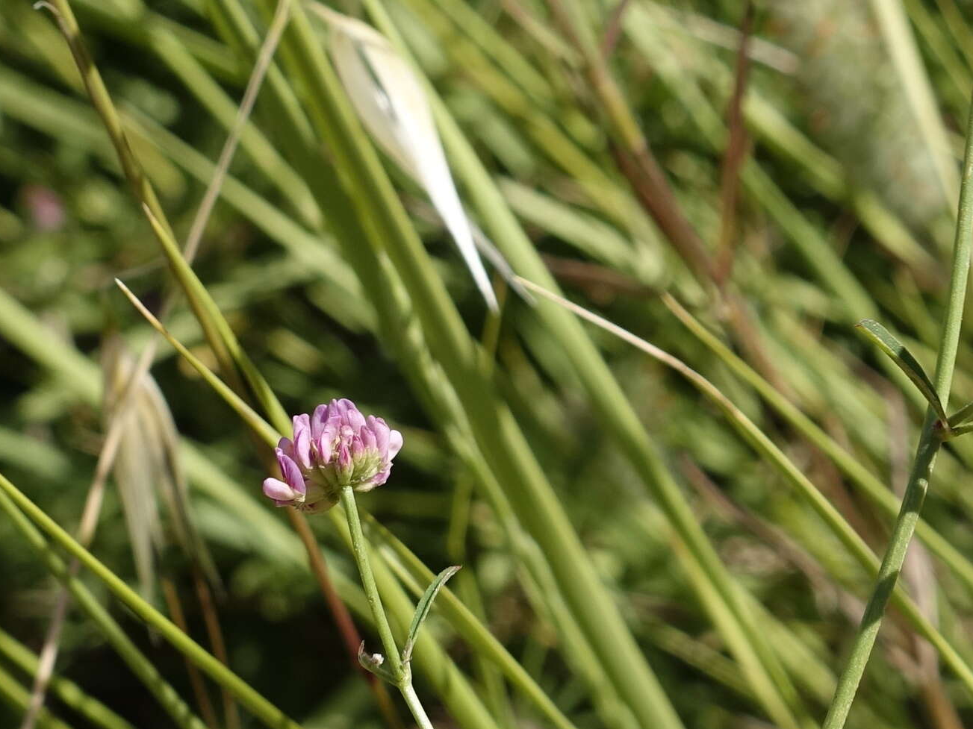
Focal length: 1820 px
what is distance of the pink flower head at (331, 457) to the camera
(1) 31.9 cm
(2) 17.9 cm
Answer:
(2)
